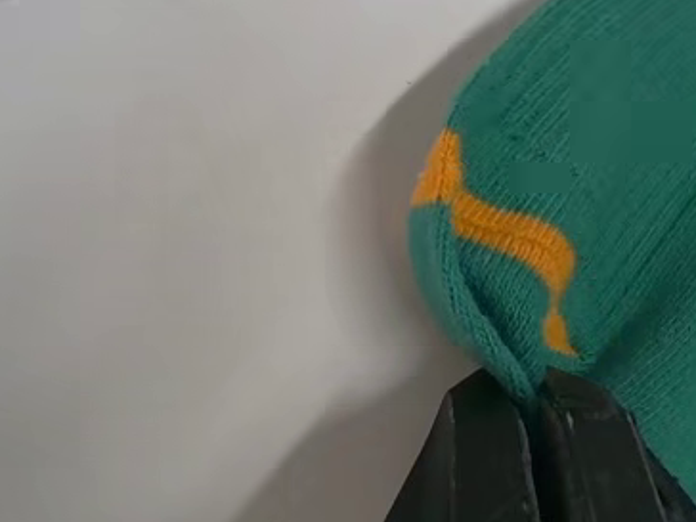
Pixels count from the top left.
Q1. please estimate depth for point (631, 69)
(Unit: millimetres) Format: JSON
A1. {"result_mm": 115}

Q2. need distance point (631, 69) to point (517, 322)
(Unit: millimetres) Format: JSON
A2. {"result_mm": 49}

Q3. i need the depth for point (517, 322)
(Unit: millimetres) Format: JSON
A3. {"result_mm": 94}

